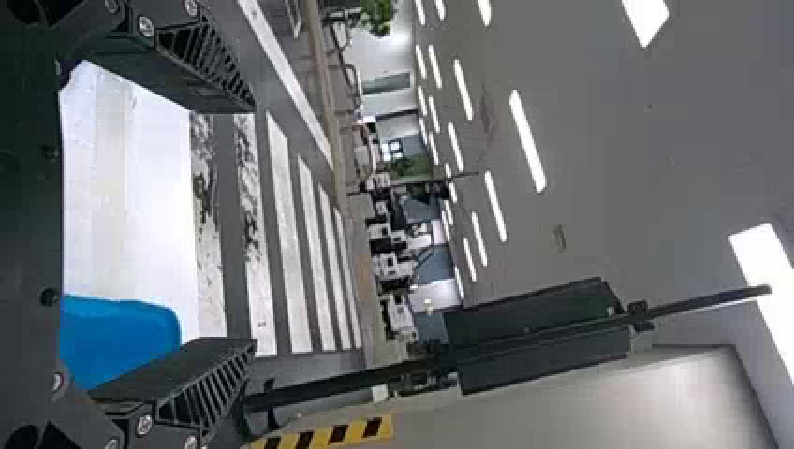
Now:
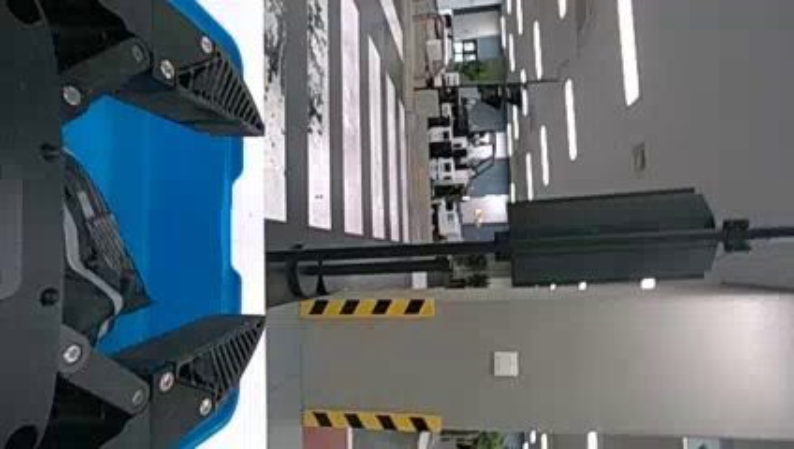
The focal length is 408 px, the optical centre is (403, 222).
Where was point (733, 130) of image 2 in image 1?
[624, 209]
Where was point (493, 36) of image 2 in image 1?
[415, 135]
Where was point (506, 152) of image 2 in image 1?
[444, 238]
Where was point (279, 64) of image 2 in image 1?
[212, 203]
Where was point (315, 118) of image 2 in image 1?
[252, 246]
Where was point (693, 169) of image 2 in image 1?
[604, 244]
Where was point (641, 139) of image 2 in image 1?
[558, 221]
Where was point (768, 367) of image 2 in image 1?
[707, 426]
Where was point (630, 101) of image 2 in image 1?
[539, 189]
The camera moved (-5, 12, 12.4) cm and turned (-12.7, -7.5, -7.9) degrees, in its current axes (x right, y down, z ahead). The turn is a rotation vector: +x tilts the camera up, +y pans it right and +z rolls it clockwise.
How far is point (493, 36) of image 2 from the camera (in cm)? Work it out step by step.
In image 1: (415, 135)
Lens distortion: small
Corrected for the turn = (415, 135) rotated by (12.7, 7.5, 7.9) degrees = (492, 39)
Shift in y = 39 - 36 = 3 px, too small to triangulate
Depth by eye: about 762.2 cm
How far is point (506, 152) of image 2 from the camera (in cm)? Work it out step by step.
In image 1: (444, 238)
Lens distortion: small
Corrected for the turn = (444, 238) rotated by (12.7, 7.5, 7.9) degrees = (504, 156)
Shift in y = 156 - 152 = 4 px, too small to triangulate
Depth by eye: about 836.1 cm
